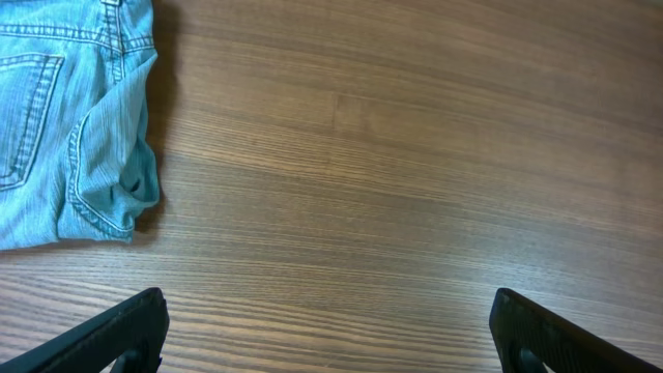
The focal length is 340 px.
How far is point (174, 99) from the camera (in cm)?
32.4
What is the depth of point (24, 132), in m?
0.247
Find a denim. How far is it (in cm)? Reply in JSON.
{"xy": [79, 187], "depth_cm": 23.2}
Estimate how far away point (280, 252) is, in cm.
30.6
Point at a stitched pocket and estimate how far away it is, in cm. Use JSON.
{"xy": [28, 70], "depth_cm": 25.2}
